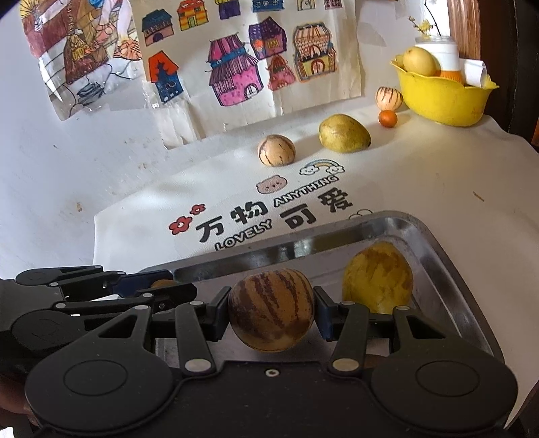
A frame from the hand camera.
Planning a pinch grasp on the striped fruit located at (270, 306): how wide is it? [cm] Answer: 4.0 centimetres
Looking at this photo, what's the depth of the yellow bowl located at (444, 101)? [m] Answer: 0.293 metres
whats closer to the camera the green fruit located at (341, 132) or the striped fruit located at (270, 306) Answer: The striped fruit
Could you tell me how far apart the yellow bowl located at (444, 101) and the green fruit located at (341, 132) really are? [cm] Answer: 20.4 centimetres
